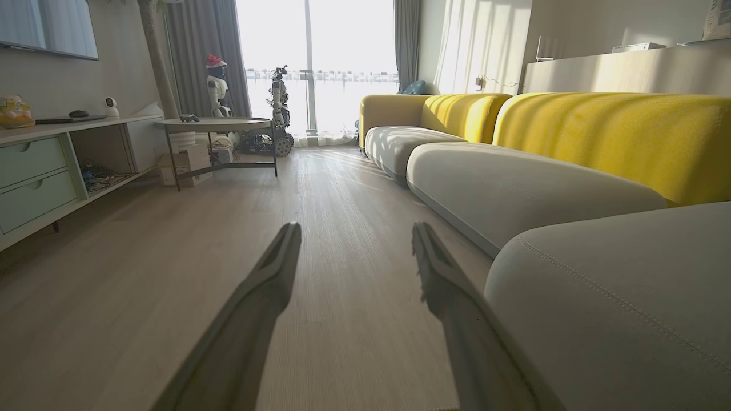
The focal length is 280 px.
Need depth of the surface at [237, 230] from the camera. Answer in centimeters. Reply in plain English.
From the lens, the surface at [237, 230] is about 141.1 cm away.
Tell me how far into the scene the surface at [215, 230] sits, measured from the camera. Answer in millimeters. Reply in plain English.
In camera coordinates, the surface at [215, 230] has a depth of 1398 mm.
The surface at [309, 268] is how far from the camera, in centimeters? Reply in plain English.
The depth of the surface at [309, 268] is 109.2 cm.
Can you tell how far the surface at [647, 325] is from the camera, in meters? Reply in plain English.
In this image, the depth of the surface at [647, 325] is roughly 0.373 m.
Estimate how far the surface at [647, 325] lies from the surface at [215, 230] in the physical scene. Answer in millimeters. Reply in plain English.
The surface at [215, 230] and the surface at [647, 325] sit about 1532 mm from each other.
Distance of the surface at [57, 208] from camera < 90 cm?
No.
